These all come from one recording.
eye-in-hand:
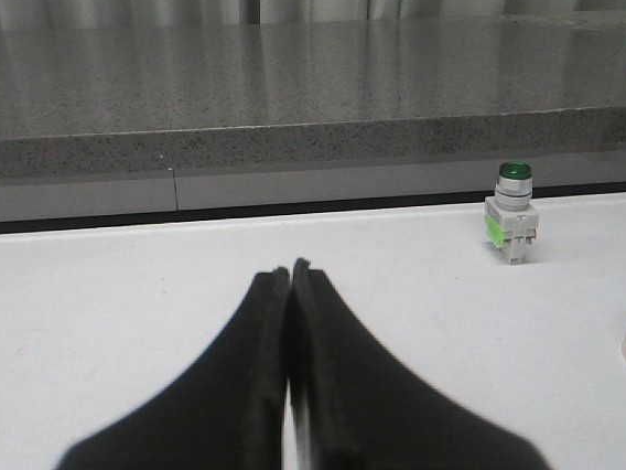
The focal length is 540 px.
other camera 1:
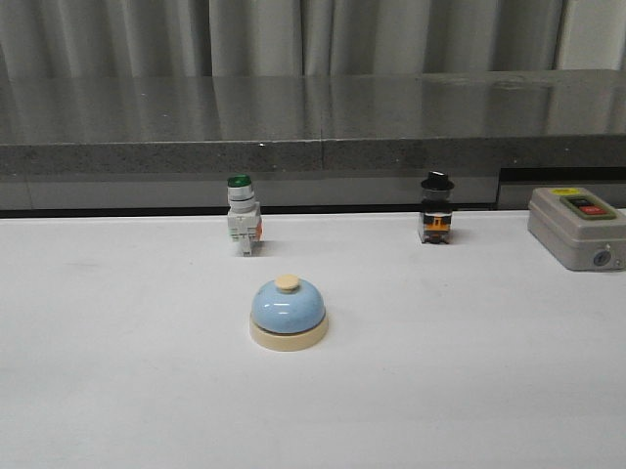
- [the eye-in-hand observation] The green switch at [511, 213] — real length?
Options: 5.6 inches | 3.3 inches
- 3.3 inches
